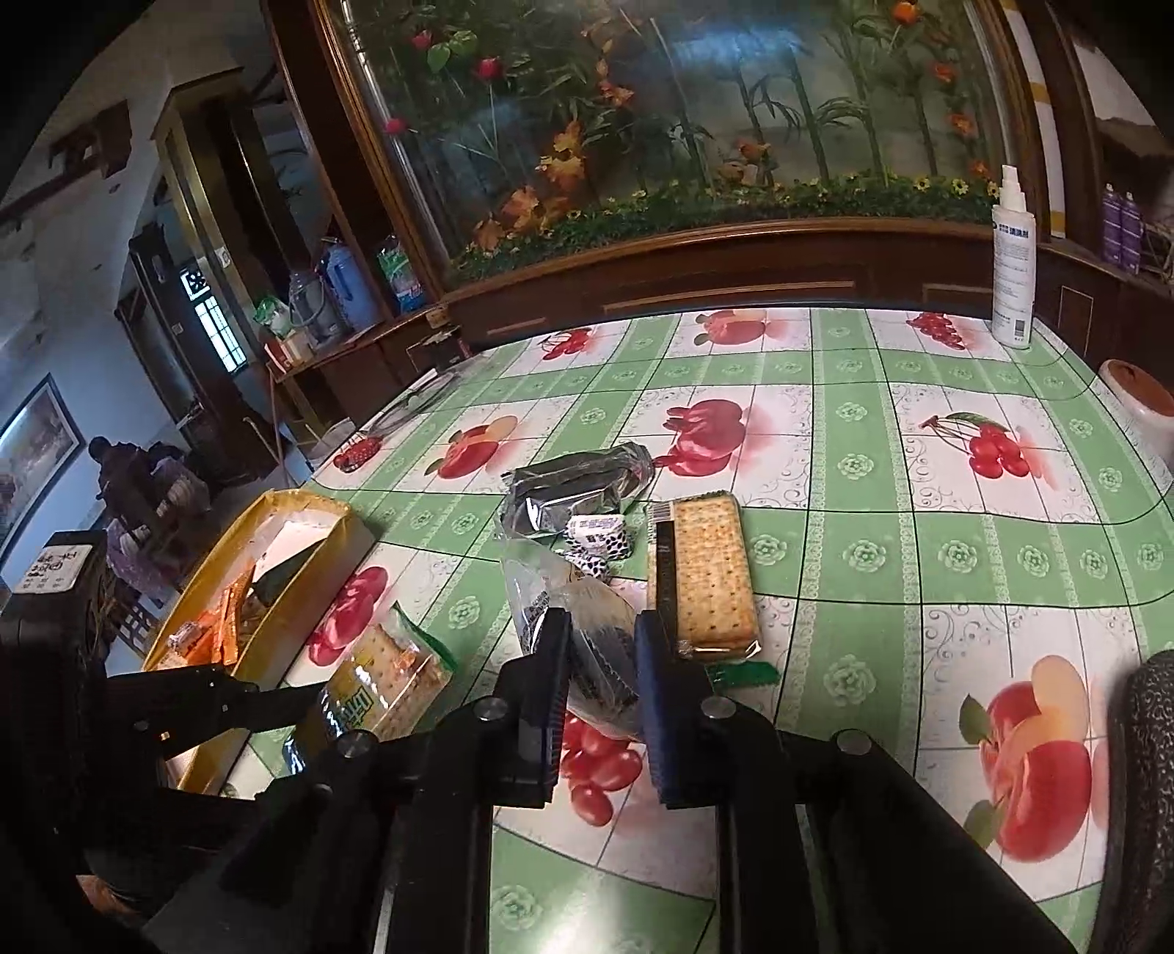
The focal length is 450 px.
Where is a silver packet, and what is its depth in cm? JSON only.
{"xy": [588, 481], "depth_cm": 25.9}
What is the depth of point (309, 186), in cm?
205.3
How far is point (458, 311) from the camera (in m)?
1.31
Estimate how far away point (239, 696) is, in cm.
13.9
